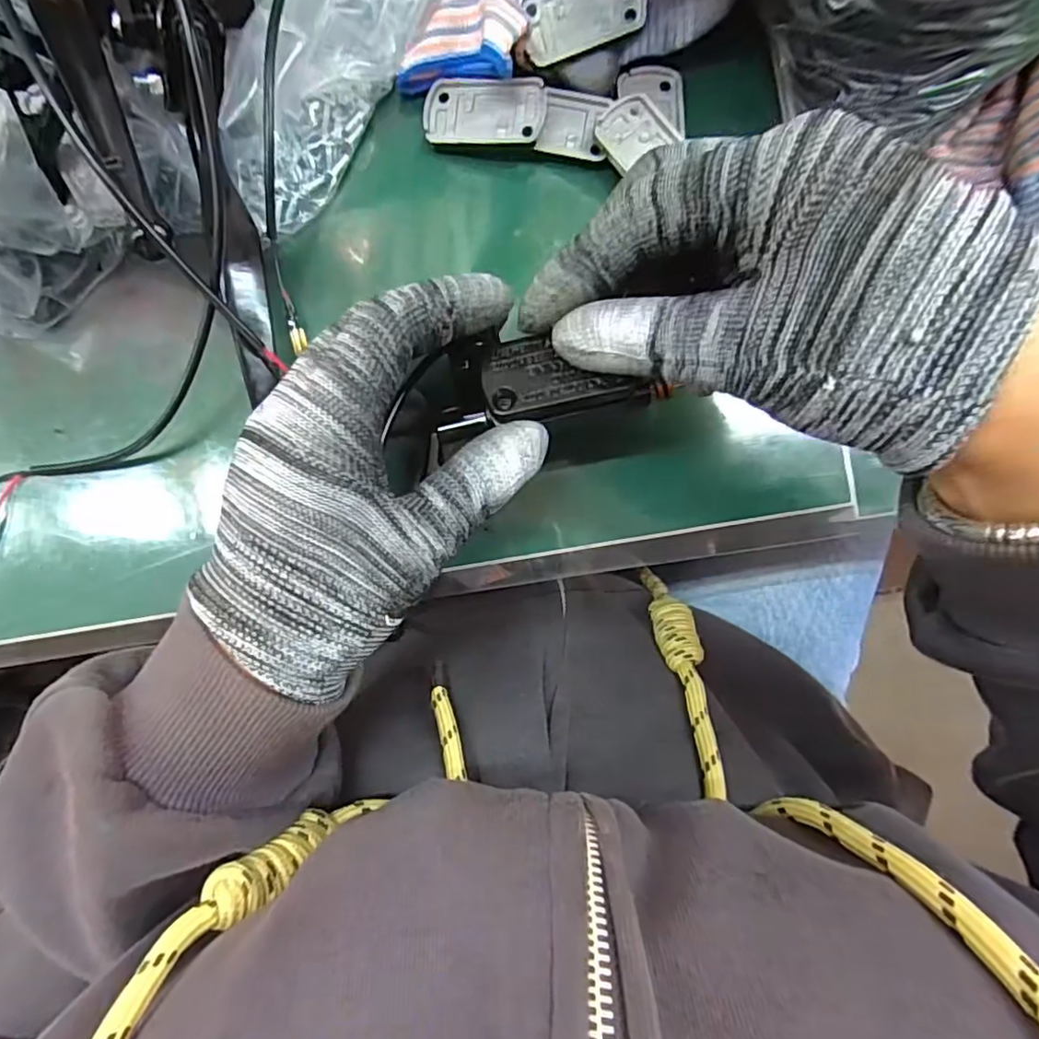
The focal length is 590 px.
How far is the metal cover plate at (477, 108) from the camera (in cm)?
25.0
